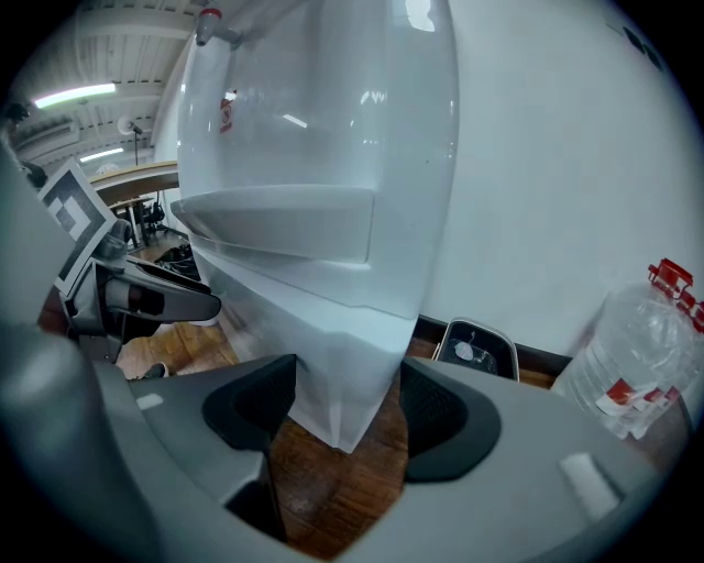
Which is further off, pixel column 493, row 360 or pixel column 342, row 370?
pixel column 493, row 360

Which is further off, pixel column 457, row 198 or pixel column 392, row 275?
pixel column 457, row 198

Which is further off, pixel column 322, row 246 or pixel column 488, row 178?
pixel column 488, row 178

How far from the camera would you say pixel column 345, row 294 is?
0.084 m

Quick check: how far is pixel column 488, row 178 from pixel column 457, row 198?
0.080 m

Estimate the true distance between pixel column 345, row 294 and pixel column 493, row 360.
0.412 m

